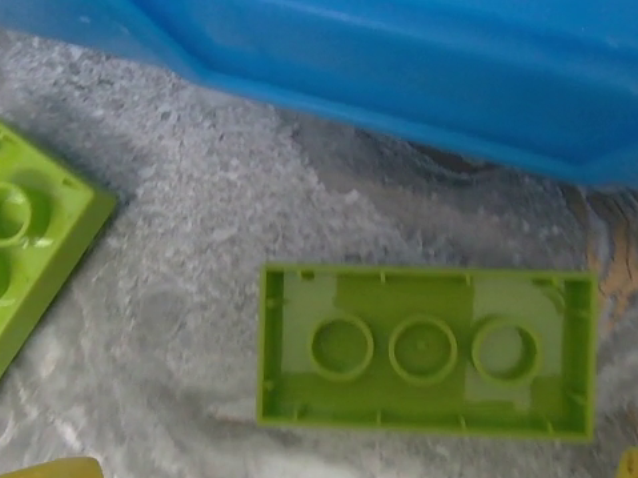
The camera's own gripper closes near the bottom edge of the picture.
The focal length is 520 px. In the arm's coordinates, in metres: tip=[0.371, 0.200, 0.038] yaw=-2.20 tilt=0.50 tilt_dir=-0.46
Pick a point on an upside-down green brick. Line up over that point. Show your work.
Upside-down green brick: at (424, 350)
Going straight down, the gripper lands at: (368, 447)
Gap right in the picture ≈ 0.013 m
Gap up in the picture ≈ 0.022 m
Picture right, in the arm's axes = (cos(yaw), sin(yaw)) = (cos(-2.20), sin(-2.20)) = (-0.589, -0.808)
Picture up, in the arm's axes = (-sin(yaw), cos(yaw)) = (0.808, -0.589)
Move = gap right × picture right + gap up × picture up = 0.013 × (-0.589, -0.808) + 0.022 × (0.808, -0.589) = (0.010, -0.023) m
Target = tip + move = (0.371, 0.200) + (0.010, -0.023) = (0.381, 0.177) m
Distance to move = √(0.010² + (-0.023)²) = 0.025 m
Lined up before the move (within 0.02 m)? 0.025 ≥ 0.02, so no
